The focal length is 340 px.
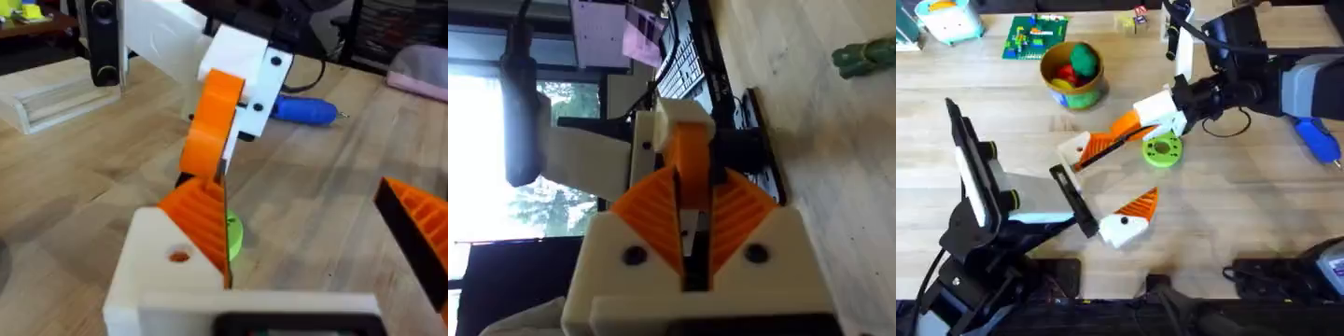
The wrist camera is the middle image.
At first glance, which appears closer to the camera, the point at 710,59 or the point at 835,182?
the point at 835,182

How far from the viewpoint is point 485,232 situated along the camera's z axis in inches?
103.07

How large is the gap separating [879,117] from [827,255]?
14.7 cm

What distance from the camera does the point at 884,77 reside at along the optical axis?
0.277m

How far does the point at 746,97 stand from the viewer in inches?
21.12

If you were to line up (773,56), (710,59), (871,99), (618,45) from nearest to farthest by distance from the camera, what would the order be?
(871,99) < (773,56) < (710,59) < (618,45)

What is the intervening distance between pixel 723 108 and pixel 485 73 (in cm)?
273.9

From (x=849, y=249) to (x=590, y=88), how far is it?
9.716 feet

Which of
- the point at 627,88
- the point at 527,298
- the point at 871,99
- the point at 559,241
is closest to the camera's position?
the point at 871,99

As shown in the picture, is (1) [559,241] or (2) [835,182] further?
(1) [559,241]

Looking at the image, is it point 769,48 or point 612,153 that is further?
point 769,48

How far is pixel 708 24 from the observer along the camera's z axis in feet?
2.474

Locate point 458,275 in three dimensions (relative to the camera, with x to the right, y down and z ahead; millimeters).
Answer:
(-1524, 770, 2515)

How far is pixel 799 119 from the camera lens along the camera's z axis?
40.2 cm

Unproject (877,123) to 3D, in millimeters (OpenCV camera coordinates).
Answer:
(176, -38, 283)

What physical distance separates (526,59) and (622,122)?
0.129 m

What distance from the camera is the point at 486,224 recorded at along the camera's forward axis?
8.636ft

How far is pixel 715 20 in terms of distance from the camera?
0.726 m

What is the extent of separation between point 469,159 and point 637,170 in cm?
282.3

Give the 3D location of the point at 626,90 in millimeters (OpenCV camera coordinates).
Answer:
(-350, -601, 2670)

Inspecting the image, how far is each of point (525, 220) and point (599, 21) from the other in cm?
160.8

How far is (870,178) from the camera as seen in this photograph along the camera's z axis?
29.0 centimetres

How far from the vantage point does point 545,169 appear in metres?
0.336
